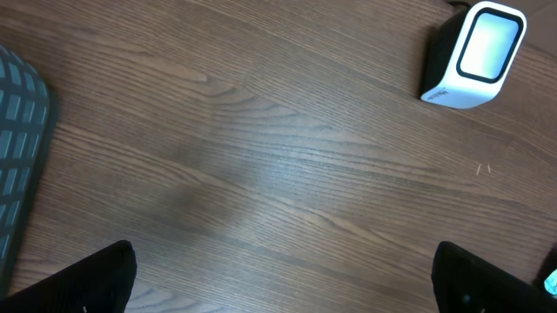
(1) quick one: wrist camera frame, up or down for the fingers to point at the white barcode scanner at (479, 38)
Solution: up
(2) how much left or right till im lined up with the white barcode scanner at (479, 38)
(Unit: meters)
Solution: right: 0.256 meters
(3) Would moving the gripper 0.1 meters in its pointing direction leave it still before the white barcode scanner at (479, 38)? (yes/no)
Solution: yes
